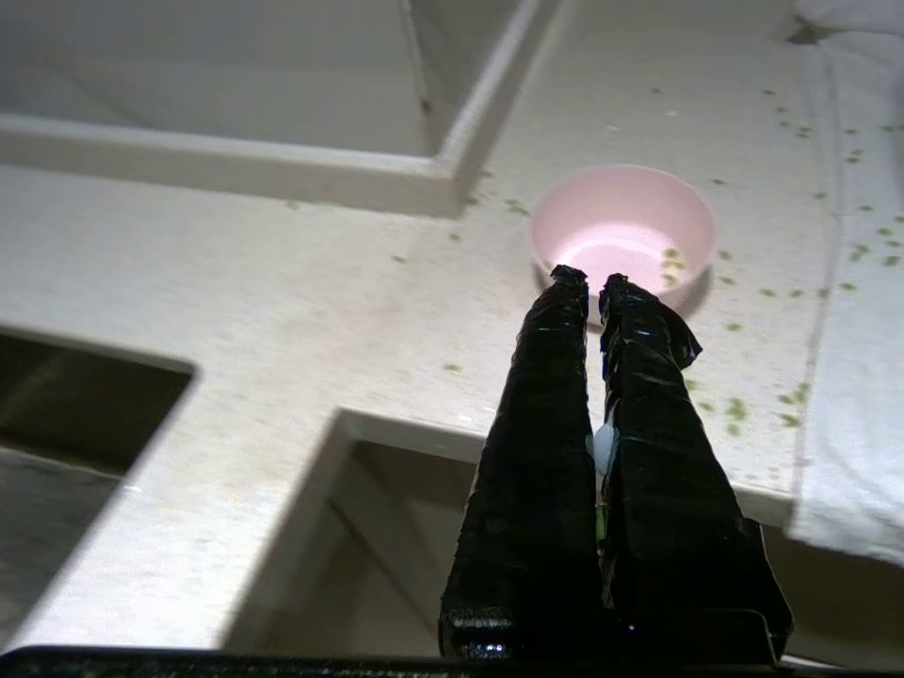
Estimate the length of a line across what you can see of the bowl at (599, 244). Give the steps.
True size ≈ 12.3 cm
Edge pixels: (533, 253), (715, 230)
Size in pixels = √((715 - 533)² + (253 - 230)²) = 183 px
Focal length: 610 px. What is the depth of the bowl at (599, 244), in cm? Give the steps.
Depth = focal length × true size / size in pixels = 610 × 12.3 / 183 = 41.0 cm
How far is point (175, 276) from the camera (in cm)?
45.7
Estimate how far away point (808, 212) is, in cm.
46.5
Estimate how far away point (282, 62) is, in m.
0.416
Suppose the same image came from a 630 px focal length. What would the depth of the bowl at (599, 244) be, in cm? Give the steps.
Depth = focal length × true size / size in pixels = 630 × 12.3 / 183 = 42.3 cm
